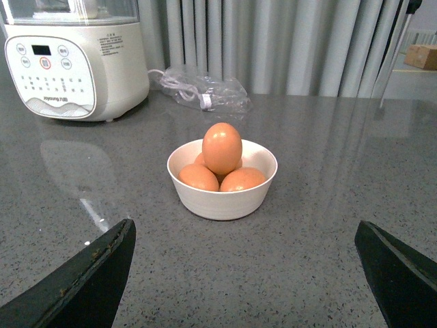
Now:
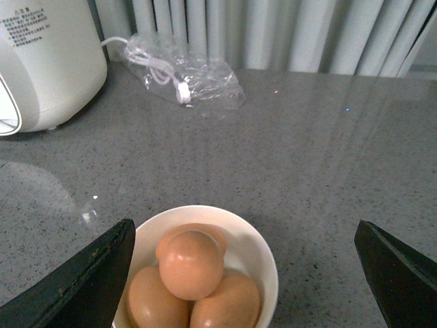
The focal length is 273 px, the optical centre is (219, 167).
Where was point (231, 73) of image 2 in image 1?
[242, 87]
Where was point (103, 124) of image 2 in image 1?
[146, 119]
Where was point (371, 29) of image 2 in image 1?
[345, 61]
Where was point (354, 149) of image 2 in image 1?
[335, 133]
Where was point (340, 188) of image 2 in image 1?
[324, 150]
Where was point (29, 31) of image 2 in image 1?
[112, 47]
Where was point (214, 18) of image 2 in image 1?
[228, 55]
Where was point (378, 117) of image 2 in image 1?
[355, 118]
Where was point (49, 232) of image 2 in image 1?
[115, 167]
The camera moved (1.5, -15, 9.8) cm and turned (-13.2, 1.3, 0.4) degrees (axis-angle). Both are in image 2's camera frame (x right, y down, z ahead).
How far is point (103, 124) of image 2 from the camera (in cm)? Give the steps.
Match in image 1: (146, 119)
Lens distortion: small
Corrected for the turn = (146, 119) rotated by (13.2, -1.3, -0.4) degrees = (133, 50)
Parallax in y = 50 − 124 = -74 px
Pixels from centre = 50 − 167 = -117 px
Depth = (focal length × move down − pixels from centre × move ahead) / parallax = (273 × (-15) − (-117) × 9.8) / (-74) = (-4095 − (-1146.6)) / (-74) = -2948.4 / (-74) = 39.8 cm
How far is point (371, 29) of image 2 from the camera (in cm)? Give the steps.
Match in image 1: (345, 61)
Lens distortion: small
Corrected for the turn = (345, 61) rotated by (13.2, -1.3, -0.4) degrees = (352, -19)
Parallax in y = -19 − 29 = -48 px
Pixels from centre = -19 − 167 = -186 px
Depth = (focal length × move down − pixels from centre × move ahead) / parallax = (273 × (-15) − (-186) × 9.8) / (-48) = (-4095 − (-1822.8)) / (-48) = -2272.2 / (-48) = 47.3 cm
